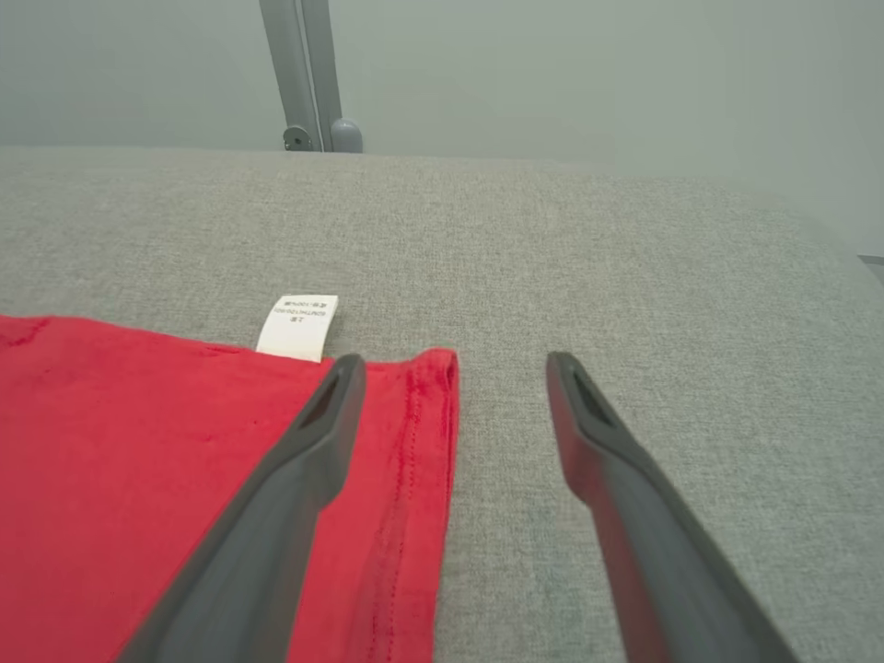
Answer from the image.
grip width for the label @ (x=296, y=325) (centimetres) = 2.5
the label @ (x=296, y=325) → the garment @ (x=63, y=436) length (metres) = 0.090
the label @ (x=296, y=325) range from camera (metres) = 0.187
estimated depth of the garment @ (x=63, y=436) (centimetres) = 15.8
